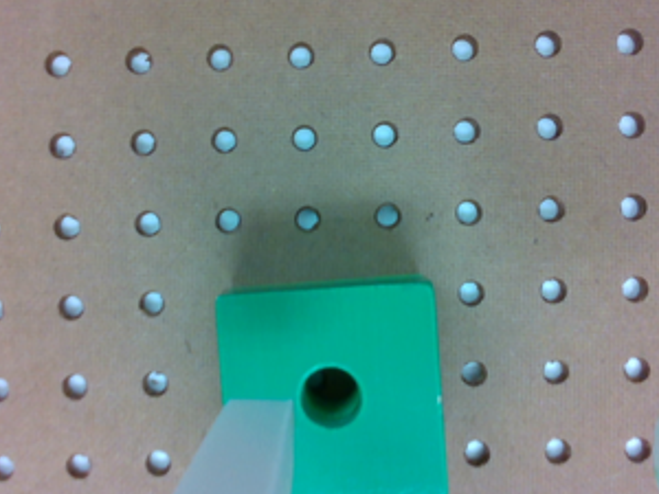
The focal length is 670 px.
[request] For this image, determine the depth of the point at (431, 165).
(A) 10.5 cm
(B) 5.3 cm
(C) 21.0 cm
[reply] C
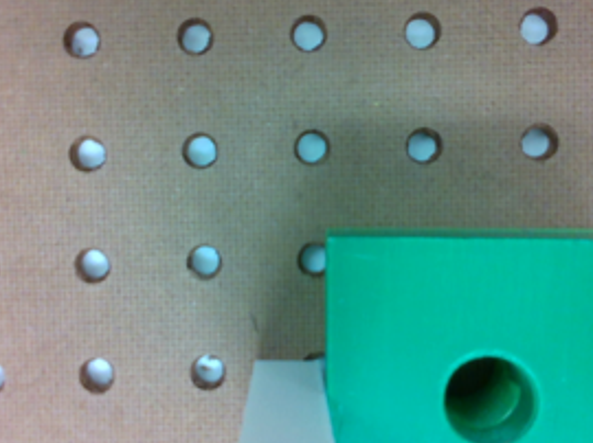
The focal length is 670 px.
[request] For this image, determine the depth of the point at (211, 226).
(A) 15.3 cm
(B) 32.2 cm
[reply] A
